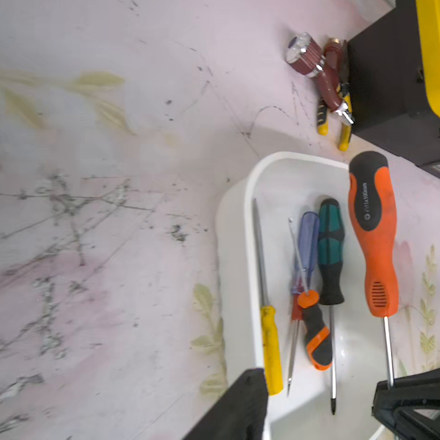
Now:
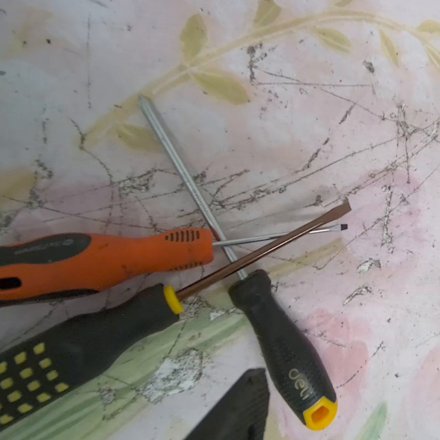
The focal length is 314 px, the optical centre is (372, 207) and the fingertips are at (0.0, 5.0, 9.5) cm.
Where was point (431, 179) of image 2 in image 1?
[123, 251]
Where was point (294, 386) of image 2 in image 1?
out of view
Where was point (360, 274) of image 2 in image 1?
[2, 405]
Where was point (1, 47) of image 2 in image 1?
out of view
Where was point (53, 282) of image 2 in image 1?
out of view
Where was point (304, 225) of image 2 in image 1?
out of view
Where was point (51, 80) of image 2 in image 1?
out of view
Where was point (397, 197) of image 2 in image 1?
[64, 287]
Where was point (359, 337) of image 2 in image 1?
out of view
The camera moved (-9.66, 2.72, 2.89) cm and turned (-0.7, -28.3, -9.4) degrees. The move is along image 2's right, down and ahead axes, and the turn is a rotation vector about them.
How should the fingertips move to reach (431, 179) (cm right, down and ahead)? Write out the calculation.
Same point in image 1: (123, 251)
Lens distortion: small
With the camera's turn undone = (123, 251) rotated by (0.7, 28.3, 9.4) degrees = (313, 217)
Parallax in x = 313 - 431 = -118 px
Pixels from centre = 313 - 372 = -59 px
Depth = (focal length * move right - pixels from centre * move ahead) / parallax = (314 * (-9.66) - (-59) * 2.89) / (-118) = (-3033.24 - (-170.51)) / (-118) = -2862.73 / (-118) = 24.3 cm
Right of the camera ≈ 4.6 cm
Down from the camera ≈ -2.0 cm
Offset = (right, down, depth) - fingertips = (4.6, -2.0, 24.3) - (0.0, 5.0, 9.5) = (4.6, -7.0, 14.8) cm
If I closed now, would that point be between the fingertips? no
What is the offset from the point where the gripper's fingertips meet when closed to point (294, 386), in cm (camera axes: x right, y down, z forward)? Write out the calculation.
Same point in image 1: out of view, so can't triangulate
Estimated depth ≈ 16.2 cm
Right of the camera ≈ -4.0 cm
Down from the camera ≈ 8.6 cm
Offset = (right, down, depth) - fingertips = (-4.0, 8.6, 16.2) - (0.0, 5.0, 9.5) = (-4.0, 3.6, 6.7) cm
If I closed now, would that point be between the fingertips? no
